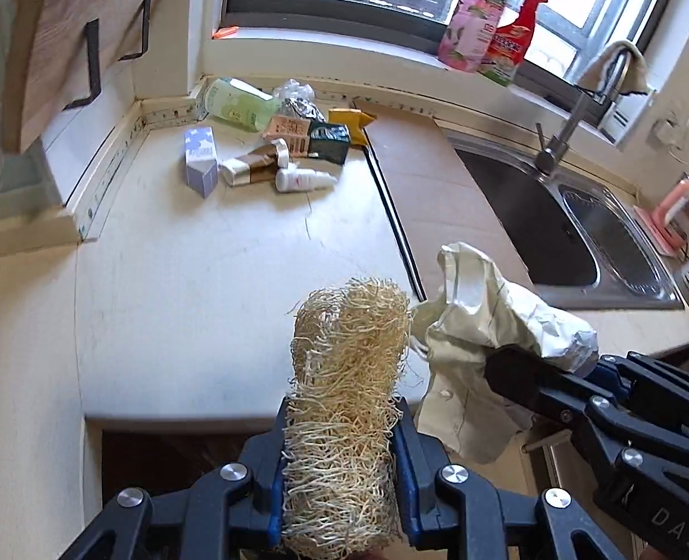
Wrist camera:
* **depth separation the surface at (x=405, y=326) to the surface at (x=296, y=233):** 24.1 cm.
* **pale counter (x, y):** (x=199, y=305)
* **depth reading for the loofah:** 9.0 cm.
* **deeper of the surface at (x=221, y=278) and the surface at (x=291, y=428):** The surface at (x=221, y=278).
